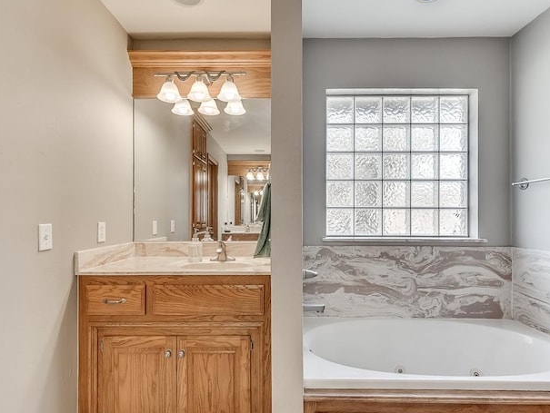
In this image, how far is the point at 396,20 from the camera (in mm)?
2094

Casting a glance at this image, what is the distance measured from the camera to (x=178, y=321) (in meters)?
1.67

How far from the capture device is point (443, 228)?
7.86 feet

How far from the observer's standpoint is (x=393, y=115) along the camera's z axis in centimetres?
242

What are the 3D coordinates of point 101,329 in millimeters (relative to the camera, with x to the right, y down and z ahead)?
(-870, 615, 1682)

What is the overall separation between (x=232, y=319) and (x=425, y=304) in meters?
1.36

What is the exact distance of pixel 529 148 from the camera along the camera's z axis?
2.09 metres

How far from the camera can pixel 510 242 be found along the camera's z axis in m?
2.25

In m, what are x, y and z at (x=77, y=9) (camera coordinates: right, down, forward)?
(-1.00, -0.99, 1.71)

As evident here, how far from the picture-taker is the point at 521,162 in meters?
2.15

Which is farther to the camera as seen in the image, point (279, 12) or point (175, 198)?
point (175, 198)

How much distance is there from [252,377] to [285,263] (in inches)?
29.1

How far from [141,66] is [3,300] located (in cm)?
169

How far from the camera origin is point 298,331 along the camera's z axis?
4.21ft

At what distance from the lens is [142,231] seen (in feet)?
7.59

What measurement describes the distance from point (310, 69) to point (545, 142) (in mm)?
1466

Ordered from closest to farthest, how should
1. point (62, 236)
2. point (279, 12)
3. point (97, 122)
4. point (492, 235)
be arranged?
point (279, 12)
point (62, 236)
point (97, 122)
point (492, 235)

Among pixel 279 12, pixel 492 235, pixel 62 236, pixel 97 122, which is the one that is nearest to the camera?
pixel 279 12

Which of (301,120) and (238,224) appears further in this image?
(238,224)

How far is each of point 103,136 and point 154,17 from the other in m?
0.81

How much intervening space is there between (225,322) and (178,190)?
1101mm

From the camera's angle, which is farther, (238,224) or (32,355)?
(238,224)

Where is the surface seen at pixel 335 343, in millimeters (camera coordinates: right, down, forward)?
(377, 852, 2096)
